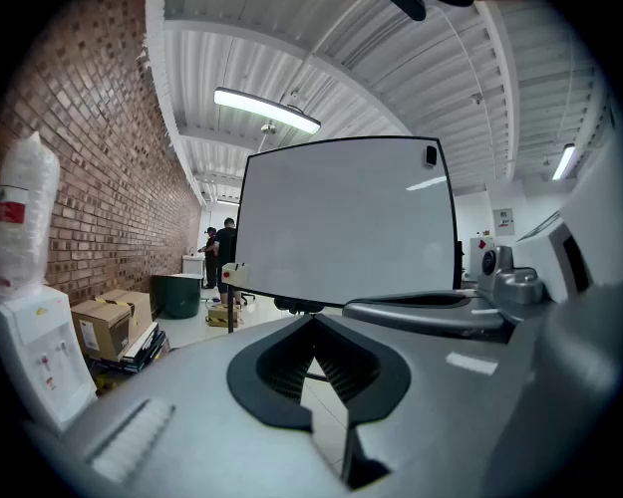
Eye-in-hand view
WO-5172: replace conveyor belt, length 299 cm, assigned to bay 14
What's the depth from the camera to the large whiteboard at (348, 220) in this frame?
27.1 inches.

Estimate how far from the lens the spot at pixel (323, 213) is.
28.7 inches.

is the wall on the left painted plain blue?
No, it's brick

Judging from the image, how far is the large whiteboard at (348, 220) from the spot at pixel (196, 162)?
149.9 inches.

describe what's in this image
A fisheye view of a workshop with a big blank whiteboard, a brick wall on the left with boxes and a water dispenser, two people in the back, and grey robot or gripper parts up close.

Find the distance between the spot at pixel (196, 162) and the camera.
102.2 inches.

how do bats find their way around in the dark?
Most bats use echolocation, making calls and listening for the echoes.

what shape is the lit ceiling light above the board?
Long and narrow, like a bar

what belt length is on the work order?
299 cm

